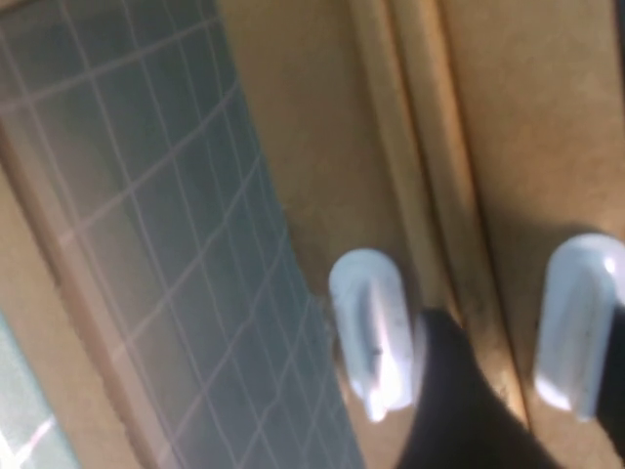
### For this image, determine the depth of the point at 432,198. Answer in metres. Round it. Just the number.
0.11

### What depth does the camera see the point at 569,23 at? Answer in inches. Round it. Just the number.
4

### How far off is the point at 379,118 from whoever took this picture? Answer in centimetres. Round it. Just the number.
11

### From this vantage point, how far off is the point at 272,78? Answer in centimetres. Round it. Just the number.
11

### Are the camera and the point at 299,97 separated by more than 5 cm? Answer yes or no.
yes

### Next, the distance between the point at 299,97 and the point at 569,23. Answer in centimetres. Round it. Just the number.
5

